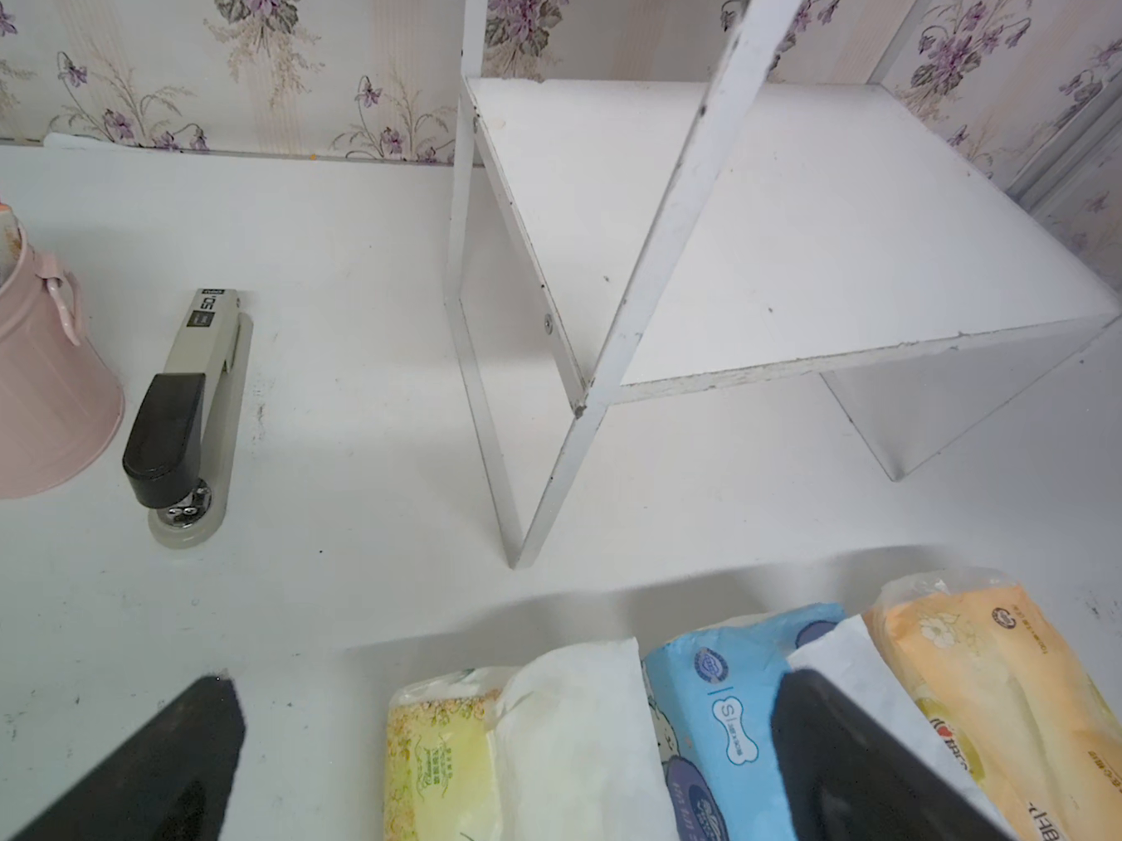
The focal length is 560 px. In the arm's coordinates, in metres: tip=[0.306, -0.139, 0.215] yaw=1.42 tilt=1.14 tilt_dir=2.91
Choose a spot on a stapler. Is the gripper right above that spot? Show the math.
Stapler: at (186, 425)
Spot straight below the gripper: (442, 784)
Error right in the picture ≈ -0.139 m
Error up in the picture ≈ 0.139 m
Picture right, in the arm's axes = (cos(yaw), sin(yaw)) = (cos(1.42), sin(1.42)) = (0.150, 0.989)
Picture up, in the arm's axes = (-sin(yaw), cos(yaw)) = (-0.989, 0.150)
Move = error right * picture right + error up * picture up = -0.139 * (0.150, 0.989) + 0.139 * (-0.989, 0.150) = (-0.158, -0.117) m
Target = tip + move = (0.306, -0.139) + (-0.158, -0.117) = (0.148, -0.256) m
Length of the move = sqrt((-0.158)^2 + (-0.117)^2) = 0.197 m
Lined up (within 0.02 m)? 0.197 >= 0.02, so no
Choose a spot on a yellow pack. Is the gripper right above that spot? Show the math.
Yellow pack: at (994, 677)
Spot straight below the gripper: (442, 784)
Error right in the picture ≈ 0.282 m
Error up in the picture ≈ 0.045 m
Picture right, in the arm's axes = (cos(yaw), sin(yaw)) = (cos(1.42), sin(1.42)) = (0.150, 0.989)
Picture up, in the arm's axes = (-sin(yaw), cos(yaw)) = (-0.989, 0.150)
Move = error right * picture right + error up * picture up = 0.282 * (0.150, 0.989) + 0.045 * (-0.989, 0.150) = (-0.002, 0.286) m
Target = tip + move = (0.306, -0.139) + (-0.002, 0.286) = (0.304, 0.147) m
Length of the move = sqrt((-0.002)^2 + 0.286^2) = 0.286 m
Lined up (within 0.02 m)? 0.286 >= 0.02, so no
